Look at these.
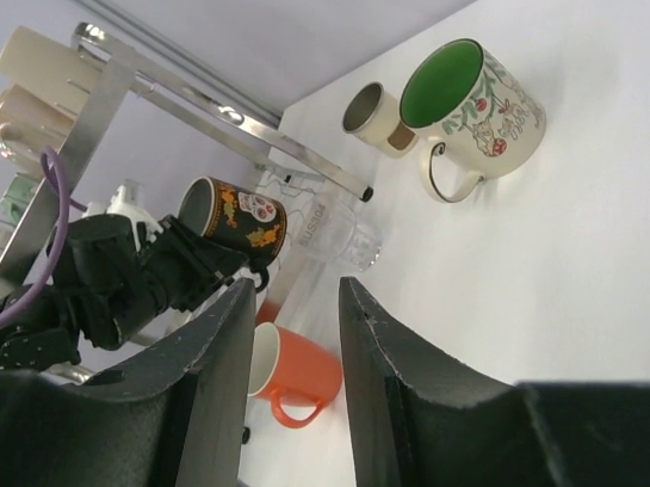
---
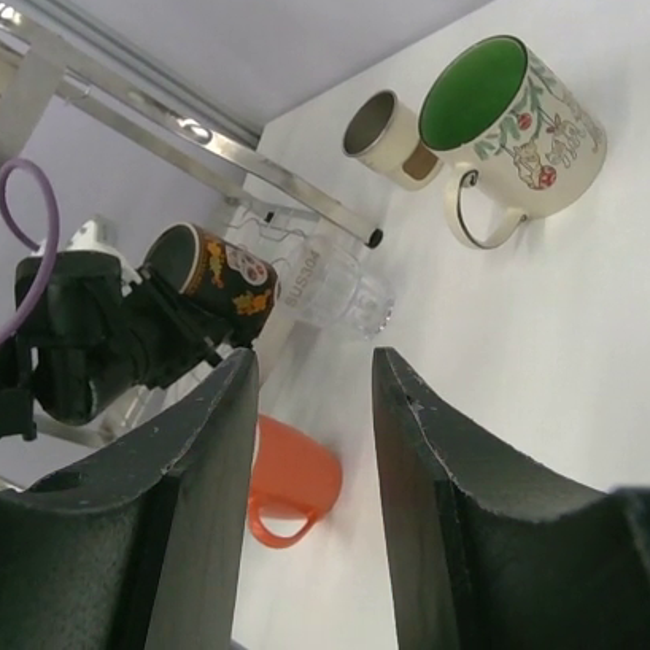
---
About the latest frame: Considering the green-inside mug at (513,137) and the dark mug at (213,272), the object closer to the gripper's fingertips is the green-inside mug.
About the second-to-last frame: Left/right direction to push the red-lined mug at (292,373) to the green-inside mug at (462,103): right.
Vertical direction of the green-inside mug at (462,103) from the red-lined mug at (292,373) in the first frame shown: up
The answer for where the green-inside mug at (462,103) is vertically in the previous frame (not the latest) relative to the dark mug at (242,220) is up.
